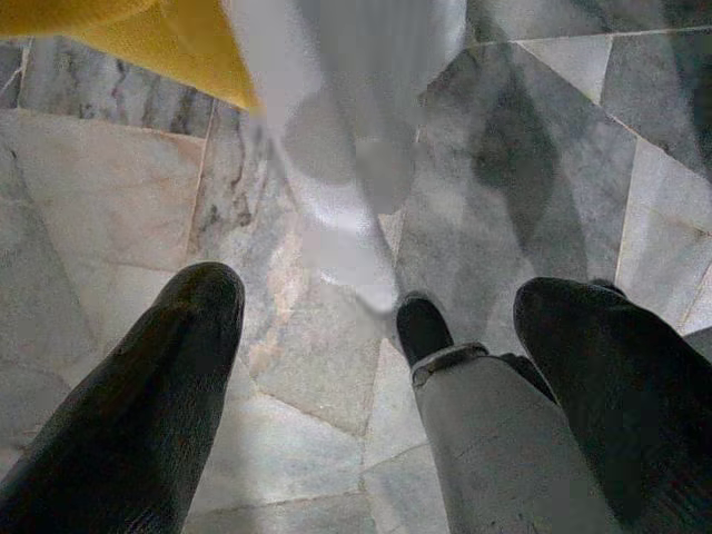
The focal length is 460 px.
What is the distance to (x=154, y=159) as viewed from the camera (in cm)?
64.3

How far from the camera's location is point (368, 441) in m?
0.631

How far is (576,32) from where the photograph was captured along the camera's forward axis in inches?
24.17

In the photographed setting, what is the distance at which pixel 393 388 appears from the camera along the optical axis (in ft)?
2.065

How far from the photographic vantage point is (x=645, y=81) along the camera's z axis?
2.004 ft

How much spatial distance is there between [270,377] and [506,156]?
1.493ft

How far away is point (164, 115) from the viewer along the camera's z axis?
2.104 ft

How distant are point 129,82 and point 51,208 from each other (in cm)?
21.6

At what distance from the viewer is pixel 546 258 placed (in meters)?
0.621

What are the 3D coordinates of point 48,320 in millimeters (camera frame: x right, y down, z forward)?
(-452, 78, 656)

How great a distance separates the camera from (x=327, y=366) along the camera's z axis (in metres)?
0.635

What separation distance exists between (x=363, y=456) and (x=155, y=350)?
2.039ft

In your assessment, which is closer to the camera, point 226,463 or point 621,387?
point 621,387

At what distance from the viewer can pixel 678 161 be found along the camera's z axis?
612mm

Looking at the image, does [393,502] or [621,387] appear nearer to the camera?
[621,387]

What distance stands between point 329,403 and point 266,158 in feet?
1.171

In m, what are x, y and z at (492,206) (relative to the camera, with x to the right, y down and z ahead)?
(0.188, -0.085, 0.624)

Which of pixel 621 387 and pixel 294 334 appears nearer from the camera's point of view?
pixel 621 387

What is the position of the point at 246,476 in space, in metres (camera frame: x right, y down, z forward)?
(-0.157, 0.298, 0.640)

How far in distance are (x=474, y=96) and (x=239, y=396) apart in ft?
1.763

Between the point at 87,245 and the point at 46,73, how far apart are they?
0.849 feet
